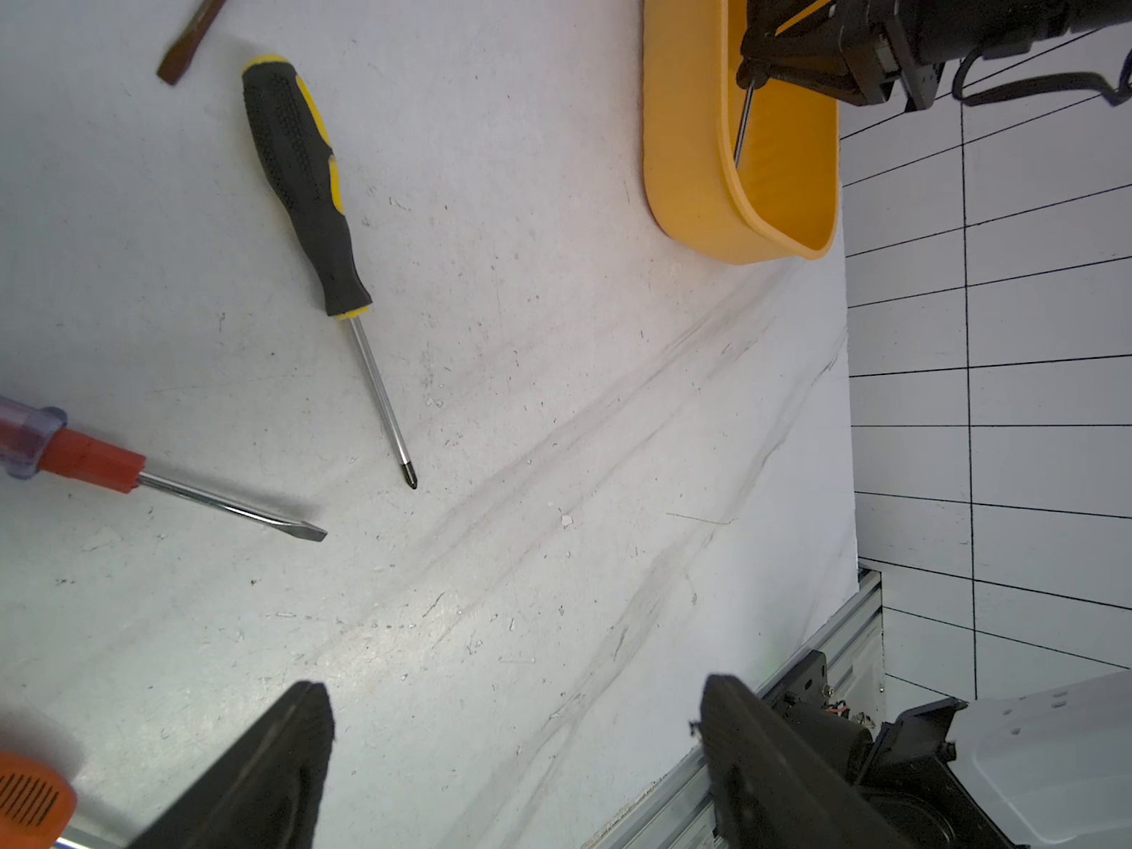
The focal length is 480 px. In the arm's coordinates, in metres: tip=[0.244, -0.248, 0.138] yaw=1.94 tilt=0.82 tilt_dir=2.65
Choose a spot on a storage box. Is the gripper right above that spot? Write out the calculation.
Storage box: at (681, 170)
Going straight down, the gripper lands at: (306, 567)
Gap right in the picture ~ 0.202 m
Gap up in the picture ~ 0.197 m
Picture right, in the arm's axes = (cos(yaw), sin(yaw)) = (cos(1.94), sin(1.94)) = (-0.361, 0.933)
Picture up, in the arm's axes = (-sin(yaw), cos(yaw)) = (-0.933, -0.361)
Move = gap right * picture right + gap up * picture up = 0.202 * (-0.361, 0.933) + 0.197 * (-0.933, -0.361) = (-0.257, 0.117) m
New position = tip + move = (0.244, -0.248) + (-0.257, 0.117) = (-0.013, -0.131) m
Distance to move = sqrt((-0.257)**2 + 0.117**2) = 0.282 m
Lined up (within 0.02 m)? 0.282 >= 0.02, so no
